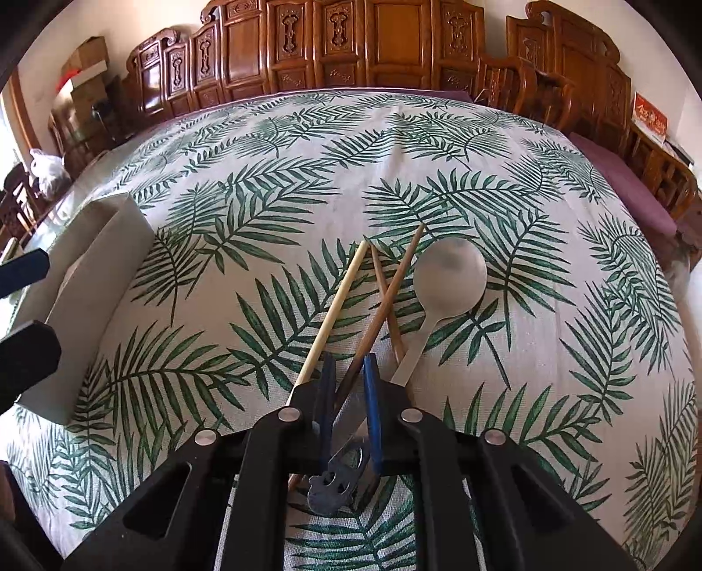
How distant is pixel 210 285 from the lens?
0.165 meters

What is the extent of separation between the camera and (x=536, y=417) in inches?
4.11

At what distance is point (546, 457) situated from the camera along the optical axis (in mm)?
91

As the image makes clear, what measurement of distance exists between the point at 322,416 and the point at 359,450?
0.041m

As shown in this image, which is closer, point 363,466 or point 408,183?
point 363,466

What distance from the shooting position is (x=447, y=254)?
14.4 cm

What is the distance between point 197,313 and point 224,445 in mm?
110

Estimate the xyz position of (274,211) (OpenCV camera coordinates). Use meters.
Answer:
(-0.060, -0.068, 0.203)

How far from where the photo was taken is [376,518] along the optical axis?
87 millimetres

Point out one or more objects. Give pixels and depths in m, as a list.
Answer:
- leaf-print tablecloth [307, 175]: 0.231 m
- dark chopstick [381, 316]: 0.141 m
- steel spoon [448, 281]: 0.141 m

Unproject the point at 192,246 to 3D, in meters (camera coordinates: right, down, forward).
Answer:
(-0.126, -0.040, 0.189)

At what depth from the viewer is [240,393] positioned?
12.3cm

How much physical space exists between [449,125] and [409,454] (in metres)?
0.391

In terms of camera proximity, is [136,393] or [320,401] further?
[136,393]

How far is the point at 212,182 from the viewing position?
0.808 ft

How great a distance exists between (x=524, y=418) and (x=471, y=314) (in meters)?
0.066

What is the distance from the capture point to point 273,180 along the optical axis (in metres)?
0.232

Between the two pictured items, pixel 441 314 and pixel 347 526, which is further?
pixel 441 314
